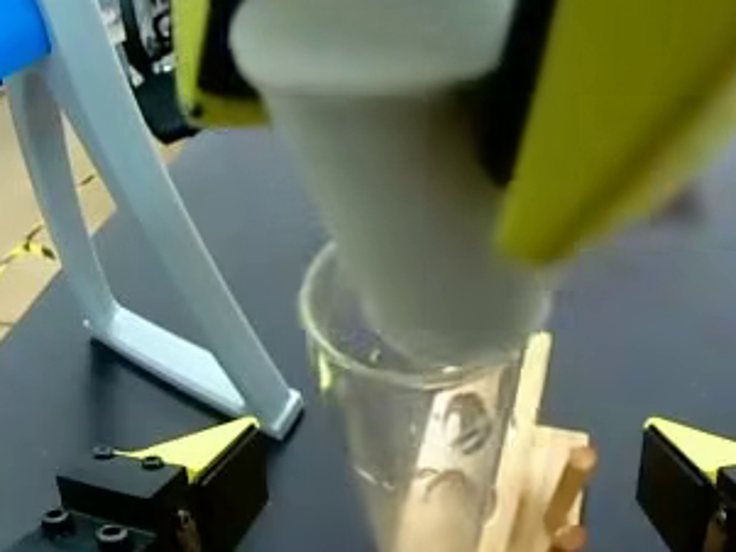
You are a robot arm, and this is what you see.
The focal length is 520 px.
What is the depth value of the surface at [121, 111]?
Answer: about 147 mm
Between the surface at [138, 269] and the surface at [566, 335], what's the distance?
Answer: about 301 mm
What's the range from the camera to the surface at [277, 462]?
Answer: about 251 mm
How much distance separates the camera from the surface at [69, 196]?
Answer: about 252 mm
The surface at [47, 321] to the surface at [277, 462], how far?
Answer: about 215 mm
